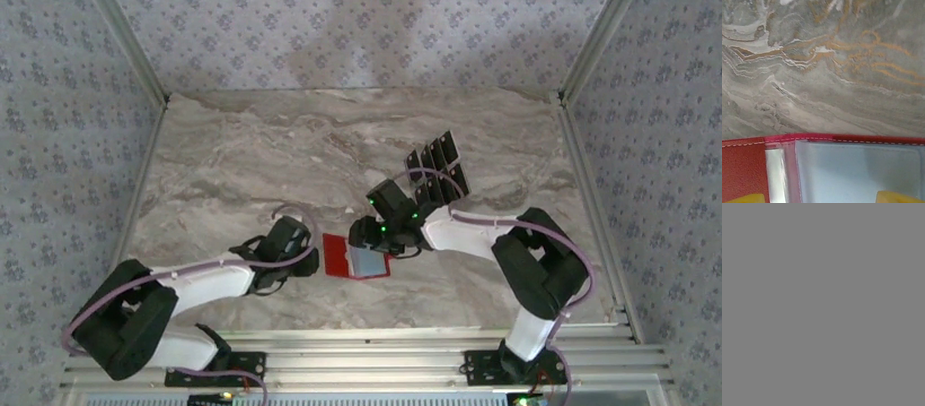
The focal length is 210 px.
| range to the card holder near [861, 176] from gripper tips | 2.7 cm |
